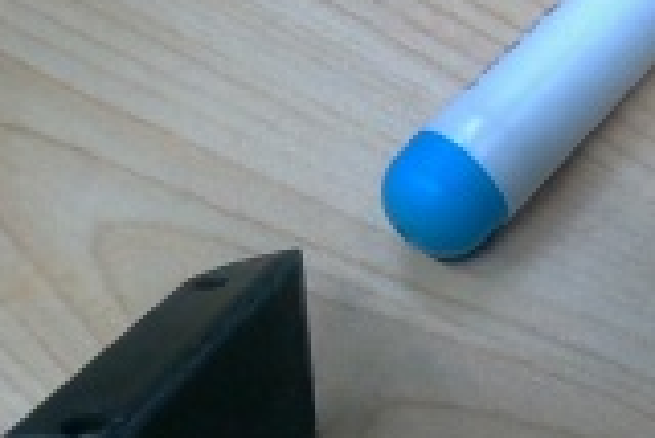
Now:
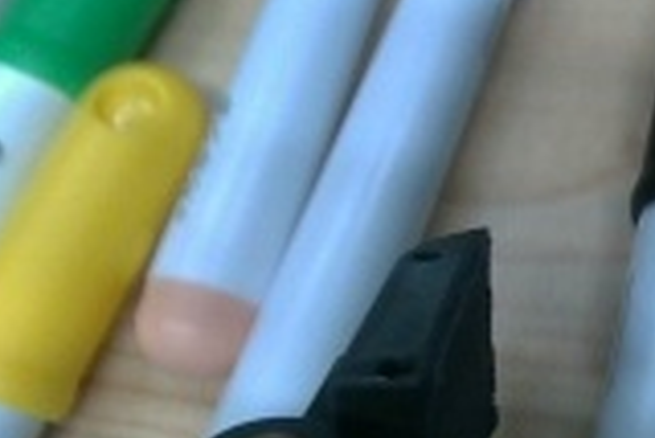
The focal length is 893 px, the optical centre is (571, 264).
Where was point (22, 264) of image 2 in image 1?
out of view
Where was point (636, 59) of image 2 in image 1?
out of view
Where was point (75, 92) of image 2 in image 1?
out of view
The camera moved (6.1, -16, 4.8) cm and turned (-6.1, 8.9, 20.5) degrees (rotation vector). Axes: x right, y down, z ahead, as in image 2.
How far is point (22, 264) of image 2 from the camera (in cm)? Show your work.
Same point in image 1: out of view, so can't triangulate
Estimated depth ≈ 10.6 cm
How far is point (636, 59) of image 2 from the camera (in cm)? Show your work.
Same point in image 1: out of view, so can't triangulate
Estimated depth ≈ 13.3 cm
